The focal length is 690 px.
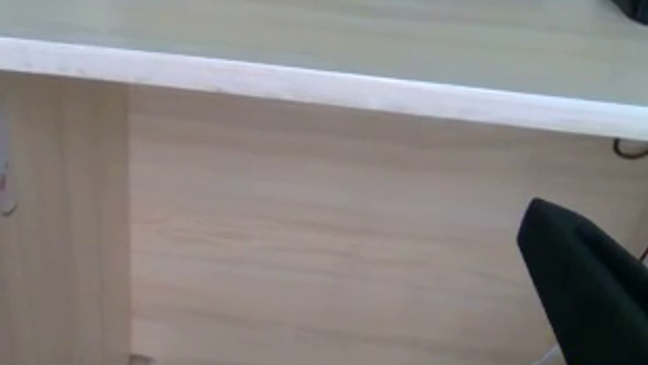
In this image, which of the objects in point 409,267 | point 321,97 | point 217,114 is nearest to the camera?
point 321,97

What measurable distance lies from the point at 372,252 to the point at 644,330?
2.648 ft

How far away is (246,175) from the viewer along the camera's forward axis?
0.836 m

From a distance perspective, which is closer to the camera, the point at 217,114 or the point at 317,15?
the point at 317,15

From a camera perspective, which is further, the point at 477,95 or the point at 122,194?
the point at 122,194

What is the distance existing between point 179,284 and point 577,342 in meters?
0.848

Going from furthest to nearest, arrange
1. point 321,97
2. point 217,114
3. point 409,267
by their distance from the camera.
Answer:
point 409,267, point 217,114, point 321,97

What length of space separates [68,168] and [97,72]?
0.902ft

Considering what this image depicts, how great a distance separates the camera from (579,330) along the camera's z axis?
117 millimetres

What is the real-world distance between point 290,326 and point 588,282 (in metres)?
0.878

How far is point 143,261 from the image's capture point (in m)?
0.896

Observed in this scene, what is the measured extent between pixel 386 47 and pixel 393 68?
2.5 centimetres

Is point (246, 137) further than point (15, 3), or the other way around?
point (246, 137)

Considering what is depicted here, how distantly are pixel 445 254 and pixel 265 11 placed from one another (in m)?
0.577

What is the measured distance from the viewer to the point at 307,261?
2.977 feet

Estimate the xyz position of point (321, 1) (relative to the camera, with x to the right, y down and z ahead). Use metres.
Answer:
(-0.005, -0.108, 0.426)

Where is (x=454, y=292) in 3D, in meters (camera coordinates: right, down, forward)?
(0.166, 0.149, 0.946)

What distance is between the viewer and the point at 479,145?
2.727 feet

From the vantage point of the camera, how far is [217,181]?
83.7 centimetres

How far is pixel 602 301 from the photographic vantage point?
11.1 cm

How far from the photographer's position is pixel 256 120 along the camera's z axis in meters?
0.799

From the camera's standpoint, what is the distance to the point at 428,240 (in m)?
0.899

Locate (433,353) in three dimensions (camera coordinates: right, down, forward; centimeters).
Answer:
(14.9, 24.7, 100.1)
